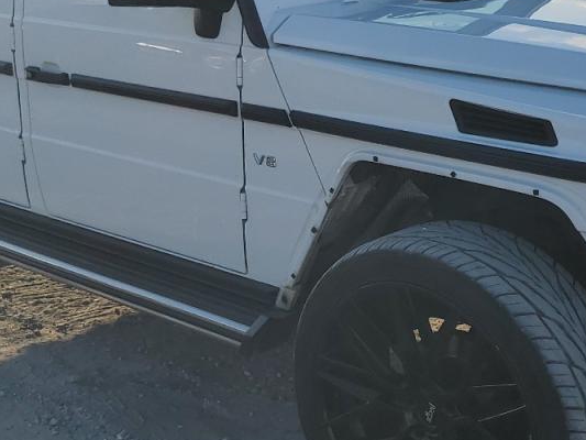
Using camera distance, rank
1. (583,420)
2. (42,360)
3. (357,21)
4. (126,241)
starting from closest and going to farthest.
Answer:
(583,420), (357,21), (126,241), (42,360)

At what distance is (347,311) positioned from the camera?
2.91 metres

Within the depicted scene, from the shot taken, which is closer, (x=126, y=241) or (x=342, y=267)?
(x=342, y=267)

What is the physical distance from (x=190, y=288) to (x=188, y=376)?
35.4 inches

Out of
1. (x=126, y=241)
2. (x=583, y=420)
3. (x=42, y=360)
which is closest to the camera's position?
(x=583, y=420)

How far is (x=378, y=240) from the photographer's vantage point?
2864 mm

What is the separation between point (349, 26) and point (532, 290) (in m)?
0.92

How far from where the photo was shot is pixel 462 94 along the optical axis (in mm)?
2671

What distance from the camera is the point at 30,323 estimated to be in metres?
4.87

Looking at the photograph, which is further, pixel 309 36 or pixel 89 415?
pixel 89 415

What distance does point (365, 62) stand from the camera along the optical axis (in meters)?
2.88

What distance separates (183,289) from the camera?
3496 mm

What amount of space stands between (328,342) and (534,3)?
128 centimetres

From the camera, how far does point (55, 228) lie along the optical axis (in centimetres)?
406

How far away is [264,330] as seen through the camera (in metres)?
3.24

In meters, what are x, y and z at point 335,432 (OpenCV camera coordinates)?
(0.12, 0.61, 3.08)

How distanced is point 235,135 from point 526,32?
0.92 m

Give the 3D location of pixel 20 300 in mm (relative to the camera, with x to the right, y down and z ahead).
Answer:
(-1279, 378, 5138)

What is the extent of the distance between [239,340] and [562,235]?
3.32 ft

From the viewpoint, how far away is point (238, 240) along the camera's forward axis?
3352 millimetres

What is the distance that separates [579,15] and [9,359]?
107 inches

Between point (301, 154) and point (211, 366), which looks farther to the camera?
point (211, 366)

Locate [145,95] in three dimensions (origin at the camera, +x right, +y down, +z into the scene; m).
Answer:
(-0.47, -0.40, 3.44)
